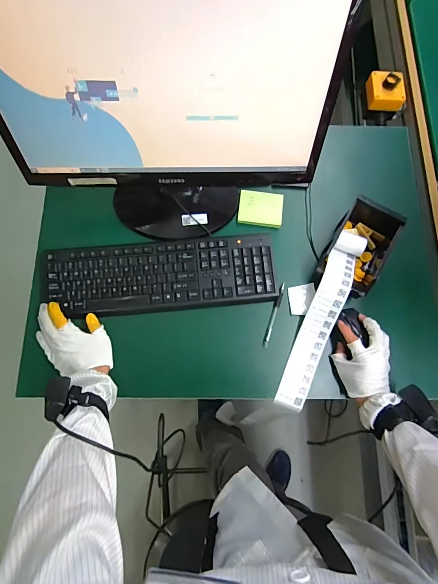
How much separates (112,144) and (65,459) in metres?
0.438

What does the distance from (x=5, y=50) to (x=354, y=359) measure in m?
0.648

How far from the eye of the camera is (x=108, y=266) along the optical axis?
1.967 ft

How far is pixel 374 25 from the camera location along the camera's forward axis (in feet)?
2.636

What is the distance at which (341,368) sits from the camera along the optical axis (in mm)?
565

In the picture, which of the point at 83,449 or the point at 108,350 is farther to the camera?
the point at 108,350

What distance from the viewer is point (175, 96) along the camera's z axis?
1.501 feet

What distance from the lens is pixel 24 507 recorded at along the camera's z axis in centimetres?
32.8

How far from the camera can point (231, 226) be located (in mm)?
649

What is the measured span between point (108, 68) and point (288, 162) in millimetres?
289

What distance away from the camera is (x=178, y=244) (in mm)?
617

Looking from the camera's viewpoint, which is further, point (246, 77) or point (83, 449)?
point (246, 77)

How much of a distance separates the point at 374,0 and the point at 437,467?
39.29 inches

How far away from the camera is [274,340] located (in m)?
0.608

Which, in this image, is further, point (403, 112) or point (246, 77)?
point (403, 112)

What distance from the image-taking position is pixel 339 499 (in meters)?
1.061

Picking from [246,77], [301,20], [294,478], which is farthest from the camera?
[294,478]

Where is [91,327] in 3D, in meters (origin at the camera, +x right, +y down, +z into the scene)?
(-0.216, 0.059, 0.563)

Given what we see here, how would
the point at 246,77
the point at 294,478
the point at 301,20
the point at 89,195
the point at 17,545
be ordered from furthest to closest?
the point at 294,478
the point at 89,195
the point at 246,77
the point at 301,20
the point at 17,545

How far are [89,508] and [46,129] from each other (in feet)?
1.619

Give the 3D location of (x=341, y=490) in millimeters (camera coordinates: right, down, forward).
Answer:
(394, 638, 1068)

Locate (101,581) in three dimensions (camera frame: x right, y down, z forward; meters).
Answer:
(-0.097, 0.238, 0.272)

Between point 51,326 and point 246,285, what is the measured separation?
337 millimetres
